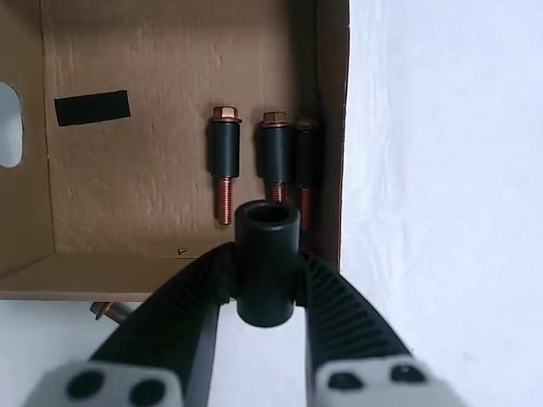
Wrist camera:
Depth to the cardboard box @ <127, 277>, please. In inches, please.
=> 8.5 inches.
Depth to the spot at <168, 195>, please. In inches, please.
=> 9.9 inches.
Depth to the sleeve @ <266, 226>, please. In inches, please.
=> 4.7 inches.
